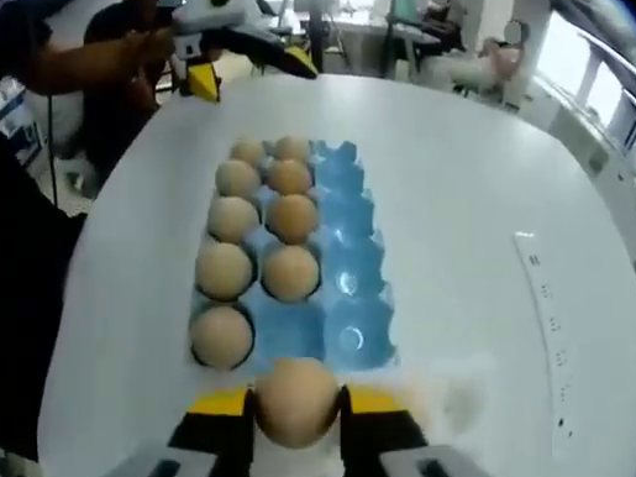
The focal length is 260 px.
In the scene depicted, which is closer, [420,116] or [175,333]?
[175,333]

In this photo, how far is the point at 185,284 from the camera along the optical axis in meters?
0.201

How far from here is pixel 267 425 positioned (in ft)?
0.282

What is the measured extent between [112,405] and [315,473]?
0.568ft

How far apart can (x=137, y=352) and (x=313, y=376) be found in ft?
0.535

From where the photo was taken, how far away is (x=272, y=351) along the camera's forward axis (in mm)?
156

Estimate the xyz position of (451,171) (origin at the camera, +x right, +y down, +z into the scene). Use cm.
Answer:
(18.8, -9.8, 32.5)

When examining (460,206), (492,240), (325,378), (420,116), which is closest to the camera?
(325,378)

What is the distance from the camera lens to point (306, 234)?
19.5cm

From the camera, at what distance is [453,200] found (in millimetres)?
288

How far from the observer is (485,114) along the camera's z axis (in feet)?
1.625

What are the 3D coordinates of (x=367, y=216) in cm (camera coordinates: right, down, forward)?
(4.4, -1.9, 22.6)

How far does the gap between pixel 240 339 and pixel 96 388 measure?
0.160 meters

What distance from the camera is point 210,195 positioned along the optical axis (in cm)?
26.5

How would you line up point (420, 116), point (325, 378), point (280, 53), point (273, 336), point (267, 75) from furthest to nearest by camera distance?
point (267, 75) > point (420, 116) > point (280, 53) > point (273, 336) > point (325, 378)

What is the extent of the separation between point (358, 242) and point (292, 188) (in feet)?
0.240

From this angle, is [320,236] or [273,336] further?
[320,236]

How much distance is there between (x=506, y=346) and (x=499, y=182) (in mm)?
259

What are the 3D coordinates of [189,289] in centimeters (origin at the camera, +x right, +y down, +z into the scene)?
(-10.9, 4.2, 19.8)

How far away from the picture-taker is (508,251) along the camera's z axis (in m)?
0.251

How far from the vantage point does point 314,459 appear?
0.115 metres

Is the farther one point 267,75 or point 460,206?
point 267,75

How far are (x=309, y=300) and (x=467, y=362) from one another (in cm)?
12.8
